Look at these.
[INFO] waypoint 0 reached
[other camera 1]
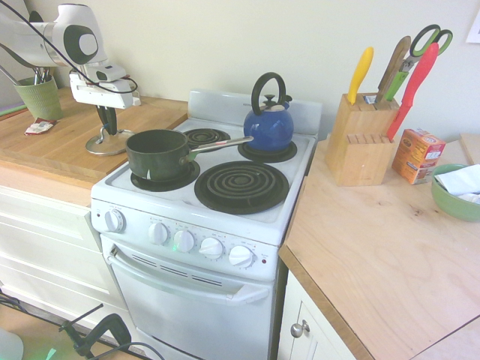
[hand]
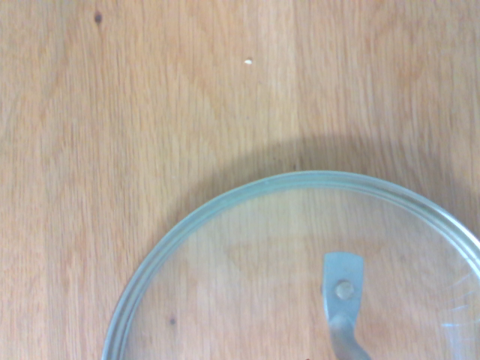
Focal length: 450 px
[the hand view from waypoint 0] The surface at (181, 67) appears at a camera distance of 0.188 metres.
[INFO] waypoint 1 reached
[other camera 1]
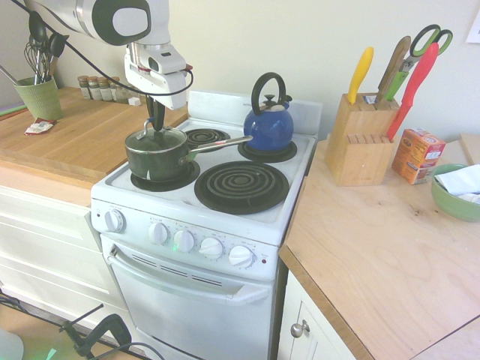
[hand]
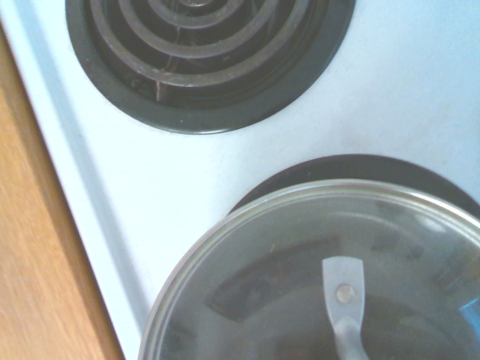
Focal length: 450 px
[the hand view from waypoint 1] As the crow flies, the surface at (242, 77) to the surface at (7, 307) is 0.205 metres.
